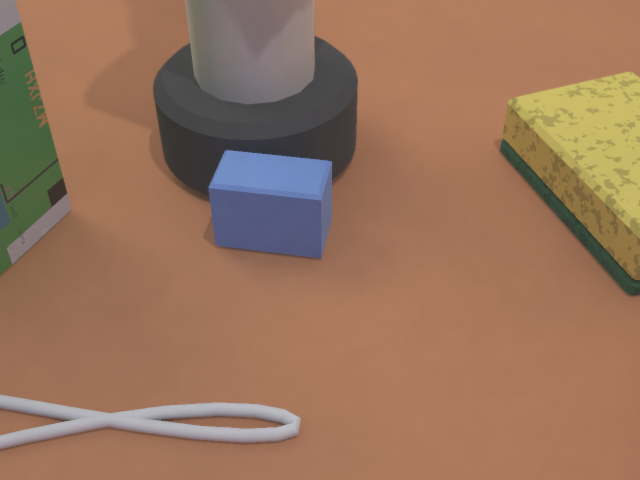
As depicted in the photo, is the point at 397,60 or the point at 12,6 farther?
the point at 397,60

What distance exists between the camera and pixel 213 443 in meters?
0.231

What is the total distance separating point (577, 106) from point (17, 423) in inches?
8.52

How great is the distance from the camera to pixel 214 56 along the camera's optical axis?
28.3cm

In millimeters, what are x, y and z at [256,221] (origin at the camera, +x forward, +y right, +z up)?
(277, -21, 6)

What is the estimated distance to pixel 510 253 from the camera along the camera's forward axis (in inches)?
11.26

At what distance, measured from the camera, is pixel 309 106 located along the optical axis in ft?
0.952

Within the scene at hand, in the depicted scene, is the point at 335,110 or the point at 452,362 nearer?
the point at 452,362

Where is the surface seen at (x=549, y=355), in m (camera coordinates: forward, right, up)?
(0.253, 0.069, -0.035)

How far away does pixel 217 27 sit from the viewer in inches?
10.80

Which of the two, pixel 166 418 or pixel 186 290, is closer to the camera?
pixel 166 418

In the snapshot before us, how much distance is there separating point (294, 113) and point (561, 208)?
99mm

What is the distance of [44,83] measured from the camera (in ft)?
1.207

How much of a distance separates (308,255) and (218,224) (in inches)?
1.25

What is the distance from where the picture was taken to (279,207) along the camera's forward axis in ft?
0.890

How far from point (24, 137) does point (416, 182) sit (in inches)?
5.46

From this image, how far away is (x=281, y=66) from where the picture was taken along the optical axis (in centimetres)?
28.5
